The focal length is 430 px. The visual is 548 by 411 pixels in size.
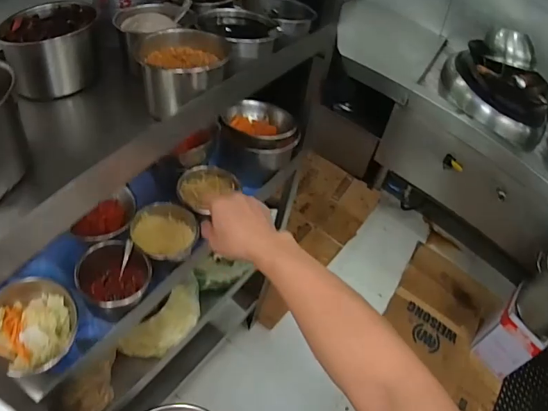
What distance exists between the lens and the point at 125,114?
2.309ft

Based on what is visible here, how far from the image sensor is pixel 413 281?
1.757m

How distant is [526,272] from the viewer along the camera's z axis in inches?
56.18

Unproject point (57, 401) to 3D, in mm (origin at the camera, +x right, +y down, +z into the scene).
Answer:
(-435, 398, 725)

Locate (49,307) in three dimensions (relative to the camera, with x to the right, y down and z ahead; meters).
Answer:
(-0.356, 0.158, 0.598)

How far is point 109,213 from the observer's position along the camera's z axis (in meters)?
0.705

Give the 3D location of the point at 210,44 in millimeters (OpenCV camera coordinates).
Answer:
(-72, -212, 530)

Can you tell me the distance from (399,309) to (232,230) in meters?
1.334

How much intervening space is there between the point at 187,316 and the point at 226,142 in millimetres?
396

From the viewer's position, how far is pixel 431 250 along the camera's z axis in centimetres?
196.0

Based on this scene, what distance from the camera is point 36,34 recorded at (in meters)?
0.500

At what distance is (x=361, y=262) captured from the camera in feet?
5.908

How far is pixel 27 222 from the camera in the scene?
351mm

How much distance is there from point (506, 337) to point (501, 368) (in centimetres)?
16.1

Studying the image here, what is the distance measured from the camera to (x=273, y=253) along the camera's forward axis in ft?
1.636
